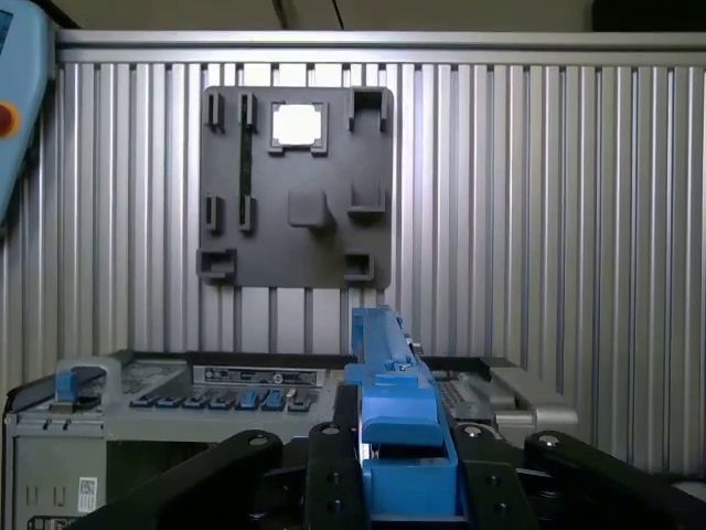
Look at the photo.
From the lens, the grey fixture plate near (288, 248) is about 0.478 meters away.
The depth at the small square silver chip near (299, 124) is 0.471 meters.
The Euclidean distance from the spot at (93, 205) to the grey fixture plate near (288, 248) measures 0.226 meters.
Of the blue rail near (386, 366) and the spot at (589, 134), nearest the camera position is the blue rail near (386, 366).
